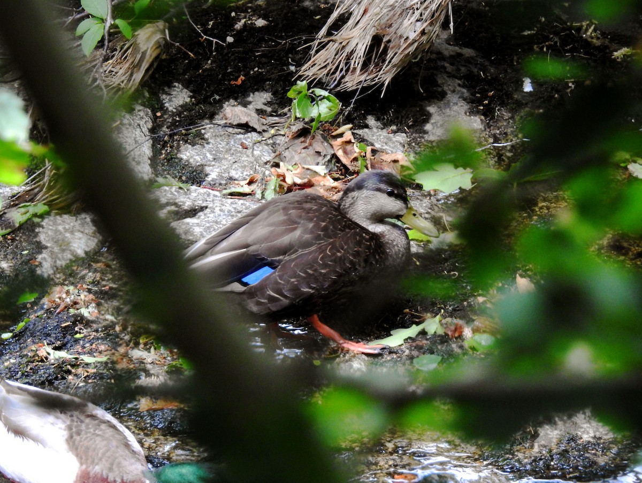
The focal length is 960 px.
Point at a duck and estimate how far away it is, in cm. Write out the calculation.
Position in the image: (312, 251)
Edges: (202, 278), (426, 220)
Span in pixels = sqrt((426 - 202)^2 + (278 - 220)^2) = 231 px
Physical span: about 35.0 cm
Depth = focal length * physical span / span in pixels = 960 * 35.0 / 231 = 145.5 cm
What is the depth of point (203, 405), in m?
0.690
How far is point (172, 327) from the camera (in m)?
0.676
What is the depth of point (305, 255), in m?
1.435
